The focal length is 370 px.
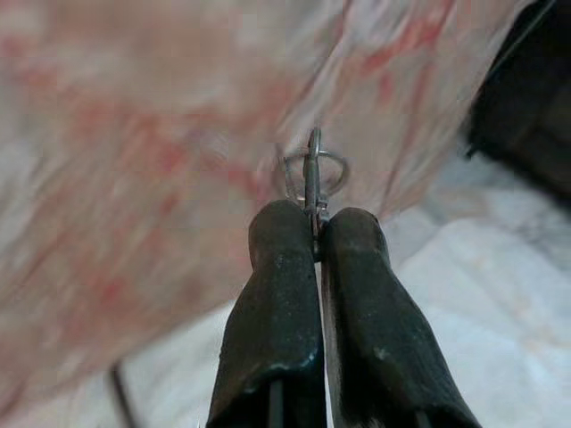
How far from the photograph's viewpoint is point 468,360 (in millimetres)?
835

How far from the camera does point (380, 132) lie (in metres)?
0.469

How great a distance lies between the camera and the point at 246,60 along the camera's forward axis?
28.5 cm

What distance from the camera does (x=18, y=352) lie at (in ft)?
1.275

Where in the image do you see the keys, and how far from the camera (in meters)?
(311, 174), 0.121 meters

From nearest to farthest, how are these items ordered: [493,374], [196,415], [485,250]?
[196,415], [493,374], [485,250]

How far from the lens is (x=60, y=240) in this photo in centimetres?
31.2

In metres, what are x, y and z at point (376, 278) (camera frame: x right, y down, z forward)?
(0.016, 0.012, 0.067)

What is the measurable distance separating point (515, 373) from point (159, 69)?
3.168ft

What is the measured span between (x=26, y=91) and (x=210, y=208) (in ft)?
0.656

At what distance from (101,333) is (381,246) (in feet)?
1.526

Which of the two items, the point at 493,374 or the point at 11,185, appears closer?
the point at 11,185

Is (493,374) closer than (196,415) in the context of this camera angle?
No

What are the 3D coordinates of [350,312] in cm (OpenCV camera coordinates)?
(1.0, 1.6, 6.1)

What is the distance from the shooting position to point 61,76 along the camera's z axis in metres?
0.222

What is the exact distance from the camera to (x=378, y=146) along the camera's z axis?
1.611 ft

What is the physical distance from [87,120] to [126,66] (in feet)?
0.156

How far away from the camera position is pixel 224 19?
0.252 metres
